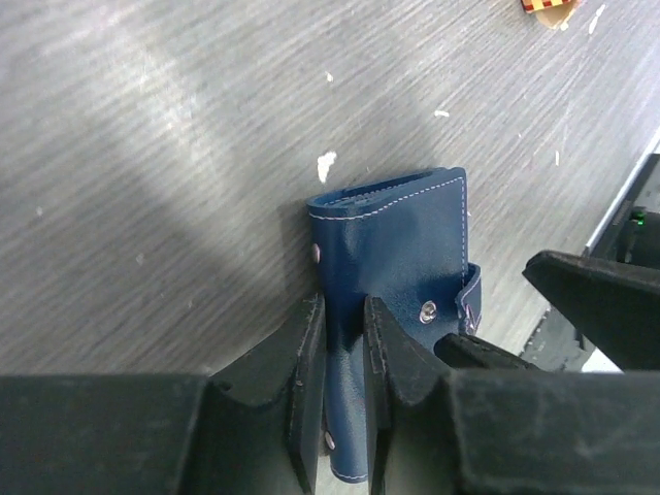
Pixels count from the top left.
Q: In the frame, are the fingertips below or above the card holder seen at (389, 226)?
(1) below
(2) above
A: (1) below
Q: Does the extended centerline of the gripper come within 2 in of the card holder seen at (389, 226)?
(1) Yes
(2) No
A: (1) Yes
